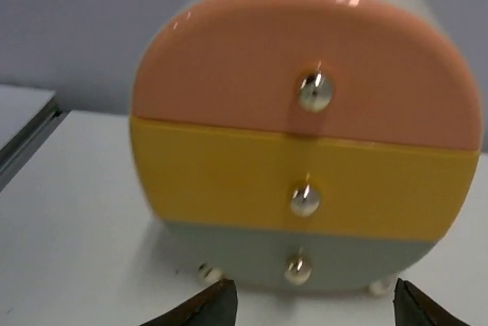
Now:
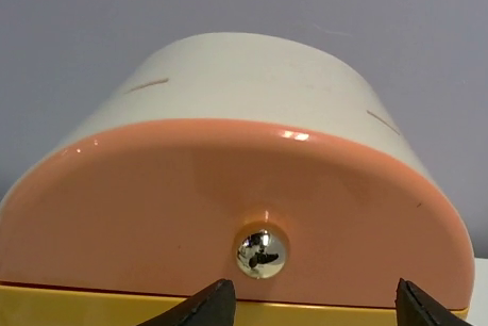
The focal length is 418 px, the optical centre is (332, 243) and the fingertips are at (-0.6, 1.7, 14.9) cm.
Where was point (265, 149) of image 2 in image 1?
[318, 8]
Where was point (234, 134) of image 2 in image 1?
out of view
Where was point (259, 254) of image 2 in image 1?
[313, 94]
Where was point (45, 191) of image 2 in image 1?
[167, 47]
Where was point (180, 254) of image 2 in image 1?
[258, 95]
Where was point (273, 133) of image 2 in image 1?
out of view
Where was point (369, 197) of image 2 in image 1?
[395, 48]
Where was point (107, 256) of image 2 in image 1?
[209, 97]
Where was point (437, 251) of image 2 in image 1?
[448, 96]
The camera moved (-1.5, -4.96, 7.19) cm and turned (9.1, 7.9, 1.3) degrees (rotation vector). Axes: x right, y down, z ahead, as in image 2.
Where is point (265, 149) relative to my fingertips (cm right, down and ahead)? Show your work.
Same point in image 1: (318, 8)
Lens distortion: small
With the camera's turn undone = (318, 8) rotated by (-9.1, -7.9, -1.3) degrees = (258, 87)
Disparity in y = 87 - 149 = -62 px
Pixels from centre = 87 - 243 = -156 px
Depth = (focal length * move down - pixels from centre * move ahead) / disparity = (418 * (-4.96) - (-156) * 7.19) / (-62) = (-2073.28 - (-1121.64)) / (-62) = -951.64 / (-62) = 15.3 cm
Right of the camera = (x - centre x) * depth / focal length = (265 - 332) * 15.3 / 418 = -2.5 cm
Down from the camera = (y - centre y) * depth / focal length = (149 - 243) * 15.3 / 418 = -3.4 cm
Offset = (right, down, depth) - fingertips = (-2.5, -3.4, 15.3) - (-0.6, 1.7, 14.9) = (-1.9, -5.1, 0.4) cm
Would the fingertips close on that exact spot? no
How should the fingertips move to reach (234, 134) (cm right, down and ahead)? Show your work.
Same point in image 1: out of view, so can't triangulate
Depth by eye ~ 14.4 cm
Right of the camera = (x - centre x) * depth / focal length = (234 - 332) * 14.4 / 418 = -3.4 cm
Down from the camera = (y - centre y) * depth / focal length = (134 - 243) * 14.4 / 418 = -3.8 cm
Offset = (right, down, depth) - fingertips = (-3.4, -3.8, 14.4) - (-0.6, 1.7, 14.9) = (-2.8, -5.5, -0.5) cm
Would the fingertips close on that exact spot? no
